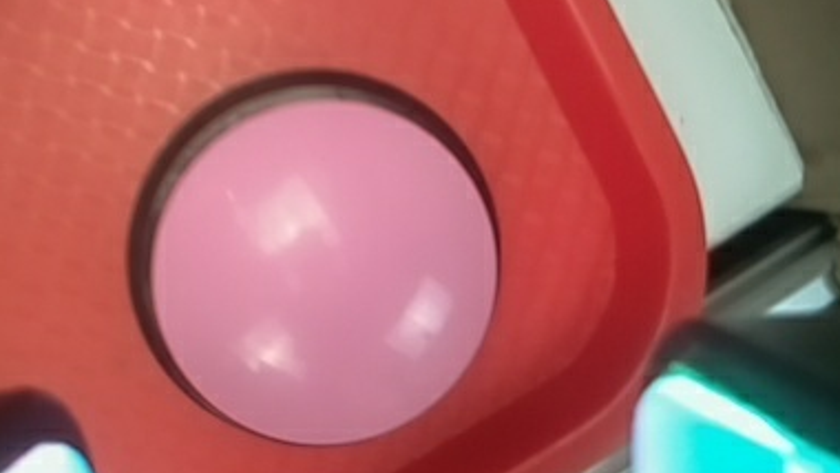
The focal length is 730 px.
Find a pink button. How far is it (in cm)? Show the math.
Pixel: (321, 259)
Endpoints: (315, 74), (315, 445)
Size in the image = 445 - 74 = 371 px
Real size ≈ 7.8 cm
Depth = focal length · real size / size in the image = 730 · 7.8 / 371 = 15.3 cm
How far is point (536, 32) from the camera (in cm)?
18.4
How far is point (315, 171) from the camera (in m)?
0.146
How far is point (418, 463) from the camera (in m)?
0.188
